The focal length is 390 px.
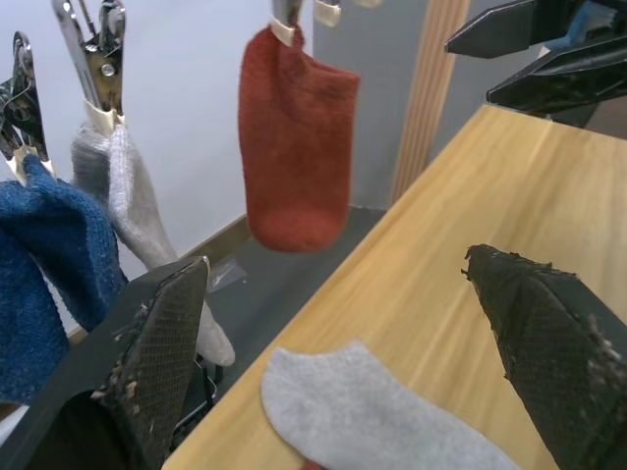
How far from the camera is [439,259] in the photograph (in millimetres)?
341

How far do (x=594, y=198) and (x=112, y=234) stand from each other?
1.495ft

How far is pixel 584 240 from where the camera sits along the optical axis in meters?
0.359

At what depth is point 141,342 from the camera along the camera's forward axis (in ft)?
0.207

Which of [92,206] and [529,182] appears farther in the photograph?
[529,182]

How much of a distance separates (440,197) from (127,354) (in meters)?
0.385

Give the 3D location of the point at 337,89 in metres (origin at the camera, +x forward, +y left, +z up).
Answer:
(0.234, -0.014, 0.089)

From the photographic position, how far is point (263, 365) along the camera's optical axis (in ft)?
0.858

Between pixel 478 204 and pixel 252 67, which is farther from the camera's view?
pixel 478 204

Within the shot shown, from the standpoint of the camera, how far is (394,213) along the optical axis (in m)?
0.384

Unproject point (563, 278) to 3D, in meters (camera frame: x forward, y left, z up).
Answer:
(0.077, -0.050, -0.009)

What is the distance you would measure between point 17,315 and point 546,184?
47.2cm

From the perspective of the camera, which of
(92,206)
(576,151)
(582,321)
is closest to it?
(582,321)

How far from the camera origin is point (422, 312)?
11.84 inches

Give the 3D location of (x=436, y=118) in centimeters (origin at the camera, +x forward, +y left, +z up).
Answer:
(50.7, -16.2, 15.5)

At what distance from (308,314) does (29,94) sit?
0.214m

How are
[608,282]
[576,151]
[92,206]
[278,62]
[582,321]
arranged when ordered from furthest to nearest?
[576,151], [608,282], [278,62], [92,206], [582,321]

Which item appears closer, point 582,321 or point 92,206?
point 582,321

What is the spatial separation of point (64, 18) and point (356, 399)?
251mm

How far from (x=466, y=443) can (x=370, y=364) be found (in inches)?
2.89

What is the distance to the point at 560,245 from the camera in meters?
0.354

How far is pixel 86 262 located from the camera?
0.554ft

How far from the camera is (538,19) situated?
7.70 inches
